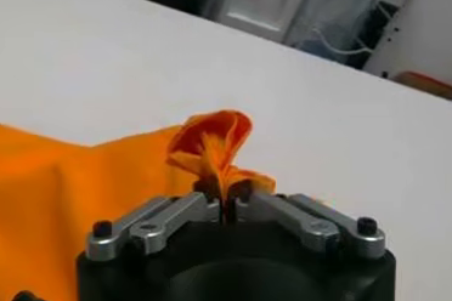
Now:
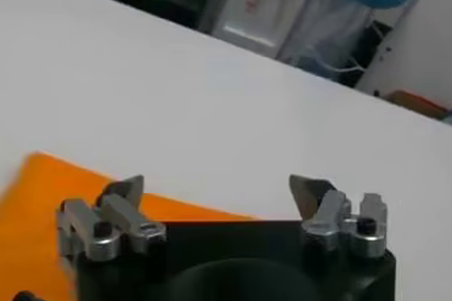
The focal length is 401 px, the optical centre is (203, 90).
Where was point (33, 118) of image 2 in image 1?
[30, 103]
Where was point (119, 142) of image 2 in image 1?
[115, 124]
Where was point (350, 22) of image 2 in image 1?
[356, 4]
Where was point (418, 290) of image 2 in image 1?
[412, 261]
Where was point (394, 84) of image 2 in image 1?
[402, 64]
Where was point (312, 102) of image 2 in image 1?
[311, 82]
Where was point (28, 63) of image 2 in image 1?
[26, 51]
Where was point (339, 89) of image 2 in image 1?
[339, 69]
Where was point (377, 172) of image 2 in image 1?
[375, 149]
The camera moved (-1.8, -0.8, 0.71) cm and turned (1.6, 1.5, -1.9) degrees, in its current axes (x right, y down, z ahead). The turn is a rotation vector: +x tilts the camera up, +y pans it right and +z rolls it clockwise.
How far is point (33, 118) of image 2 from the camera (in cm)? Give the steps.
Match in image 1: (30, 103)
Lens distortion: small
Without the rotation = (30, 103) rotated by (-1.6, -1.5, 1.9) degrees = (17, 108)
Disparity in x = 17 - 33 = -16 px
Pixels from centre = 17 - 203 = -186 px
Depth = (focal length * move right - pixels from centre * move ahead) / disparity = (401 * (-1.8) - (-186) * 0.71) / (-16) = (-721.8 - (-132.06)) / (-16) = -589.74 / (-16) = 36.9 cm
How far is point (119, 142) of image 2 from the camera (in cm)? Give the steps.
Match in image 1: (115, 124)
Lens distortion: small
Without the rotation = (115, 124) rotated by (-1.6, -1.5, 1.9) degrees = (102, 132)
Disparity in x = 102 - 119 = -17 px
Pixels from centre = 102 - 203 = -101 px
Depth = (focal length * move right - pixels from centre * move ahead) / disparity = (401 * (-1.8) - (-101) * 0.71) / (-17) = (-721.8 - (-71.71)) / (-17) = -650.09 / (-17) = 38.2 cm
